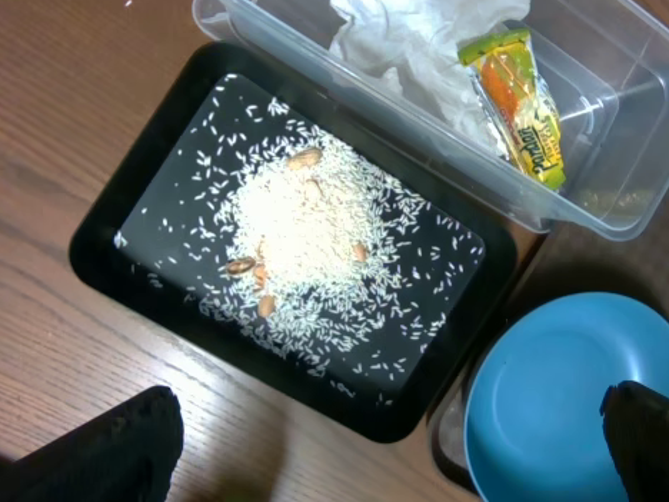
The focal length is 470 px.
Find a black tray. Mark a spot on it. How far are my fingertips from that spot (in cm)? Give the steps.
Where the fingertips would meet: pixel (385, 410), depth ≈ 9.5 cm
Black tray: pixel (120, 275), depth ≈ 33.8 cm
Ahead = object depth - fingertip depth = 33.8 - 9.5 = 24.3 cm
Right of the fingertips ≈ -19.6 cm
Down from the fingertips ≈ -1.2 cm
Total distance = √(ahead² + right² + down²) = √(24.3² + (-19.6)² + (-1.2)²) = 31.2 cm
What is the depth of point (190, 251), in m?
0.345
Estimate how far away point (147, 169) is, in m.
0.333
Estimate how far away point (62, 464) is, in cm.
6.3
